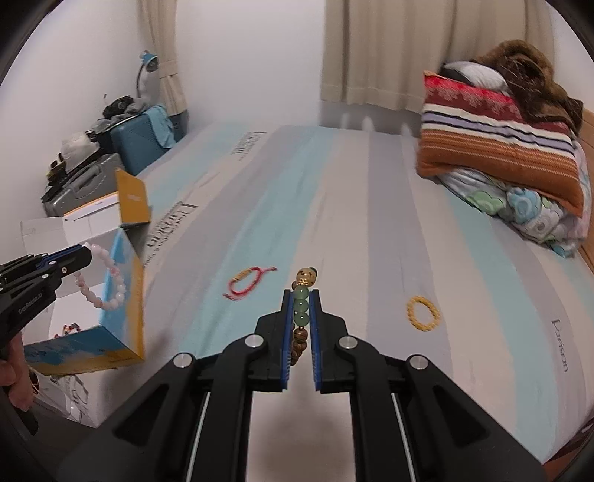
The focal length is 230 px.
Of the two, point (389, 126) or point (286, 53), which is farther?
point (389, 126)

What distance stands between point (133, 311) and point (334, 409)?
35.7 centimetres

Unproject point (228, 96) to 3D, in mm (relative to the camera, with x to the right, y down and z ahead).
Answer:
(-413, -794, 1024)

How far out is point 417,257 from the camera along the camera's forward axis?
456mm

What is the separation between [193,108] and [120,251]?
117.1cm

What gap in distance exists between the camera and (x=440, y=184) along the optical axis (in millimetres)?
724

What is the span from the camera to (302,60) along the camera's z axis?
84.9 cm

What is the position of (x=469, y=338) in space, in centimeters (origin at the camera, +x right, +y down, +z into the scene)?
(29.2, 17.1, 29.8)

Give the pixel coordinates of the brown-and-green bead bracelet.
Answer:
(302, 315)

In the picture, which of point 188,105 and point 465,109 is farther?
point 188,105

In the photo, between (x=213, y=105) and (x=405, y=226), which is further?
(x=213, y=105)

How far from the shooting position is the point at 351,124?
3.436 feet

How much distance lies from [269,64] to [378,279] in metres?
1.113

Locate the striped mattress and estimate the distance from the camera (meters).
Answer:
[334, 208], 0.593 meters

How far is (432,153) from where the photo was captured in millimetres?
652

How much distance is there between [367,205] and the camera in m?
0.608

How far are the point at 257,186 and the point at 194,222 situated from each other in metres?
0.227

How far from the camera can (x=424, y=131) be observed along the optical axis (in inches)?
26.03

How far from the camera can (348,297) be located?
0.382m
